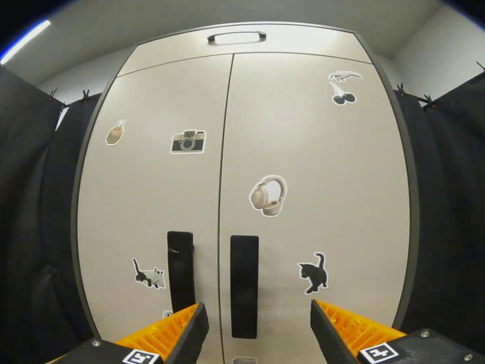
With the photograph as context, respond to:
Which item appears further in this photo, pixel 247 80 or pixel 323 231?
pixel 247 80

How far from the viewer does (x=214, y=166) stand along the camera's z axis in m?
0.276

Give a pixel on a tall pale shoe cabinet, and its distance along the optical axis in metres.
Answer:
(292, 128), 0.277 metres

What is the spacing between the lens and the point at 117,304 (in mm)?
243

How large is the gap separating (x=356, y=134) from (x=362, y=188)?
0.294 feet

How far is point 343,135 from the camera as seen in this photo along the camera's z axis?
266 mm

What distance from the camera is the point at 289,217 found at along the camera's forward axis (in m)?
0.248

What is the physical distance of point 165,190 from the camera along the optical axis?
0.276 metres

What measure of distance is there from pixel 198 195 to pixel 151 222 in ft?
0.264

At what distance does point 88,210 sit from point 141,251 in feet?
0.446

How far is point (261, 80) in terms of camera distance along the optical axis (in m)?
0.307

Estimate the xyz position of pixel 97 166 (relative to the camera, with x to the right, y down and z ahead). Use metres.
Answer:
(-0.250, -0.039, 0.304)

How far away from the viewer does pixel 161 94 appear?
32.3 centimetres

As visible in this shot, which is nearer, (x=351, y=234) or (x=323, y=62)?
(x=351, y=234)

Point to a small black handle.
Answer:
[262,36]

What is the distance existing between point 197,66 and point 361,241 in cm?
41.4

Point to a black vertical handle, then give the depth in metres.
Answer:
(244,286), 0.204 metres

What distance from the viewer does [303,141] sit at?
0.271 meters

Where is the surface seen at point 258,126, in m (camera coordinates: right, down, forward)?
(0.021, -0.087, 0.284)

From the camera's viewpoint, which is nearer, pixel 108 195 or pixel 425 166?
pixel 108 195
